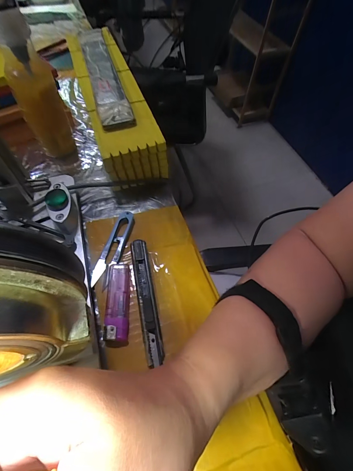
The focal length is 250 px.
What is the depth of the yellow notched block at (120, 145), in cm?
41.2
